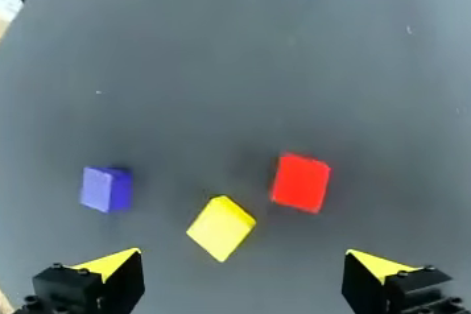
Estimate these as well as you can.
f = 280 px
Q: How wide does the red cube at (301, 181) measure?
A: 3.3 cm.
Q: Between the red cube at (301, 181) and the loose yellow cube at (219, 227), what's the distance?
A: 5.8 cm.
